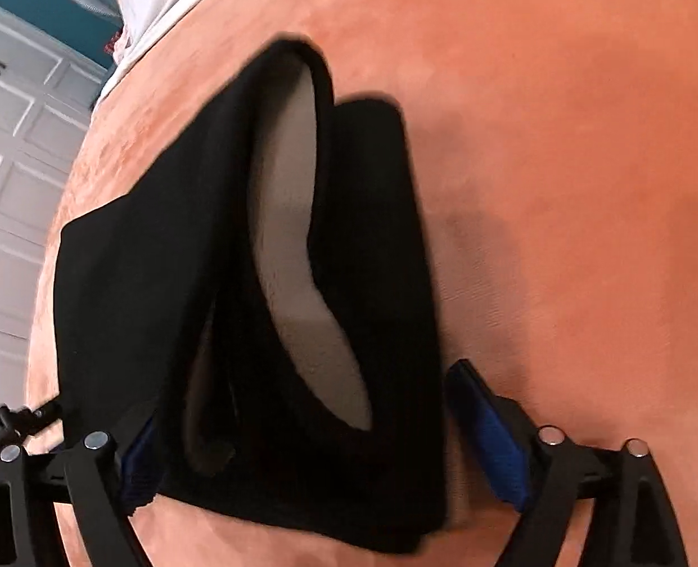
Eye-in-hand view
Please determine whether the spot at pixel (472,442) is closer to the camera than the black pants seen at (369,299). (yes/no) Yes.
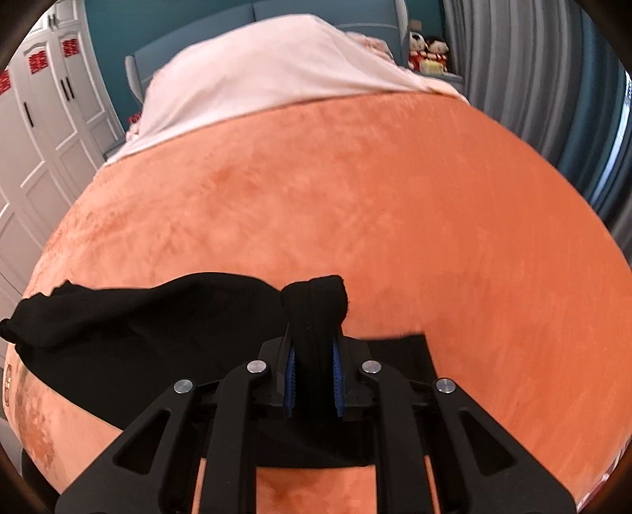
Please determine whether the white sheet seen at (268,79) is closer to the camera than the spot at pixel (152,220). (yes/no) No.
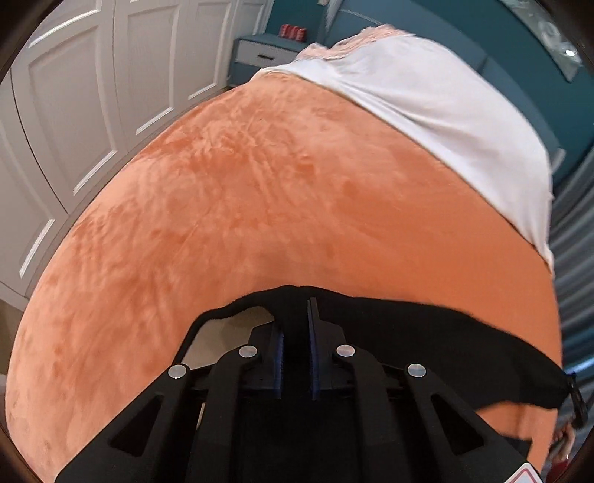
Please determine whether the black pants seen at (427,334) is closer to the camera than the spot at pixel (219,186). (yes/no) Yes.
